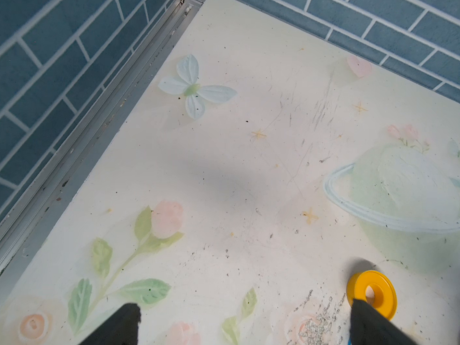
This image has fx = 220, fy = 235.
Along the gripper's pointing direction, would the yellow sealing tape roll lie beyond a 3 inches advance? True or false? True
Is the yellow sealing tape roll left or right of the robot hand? right
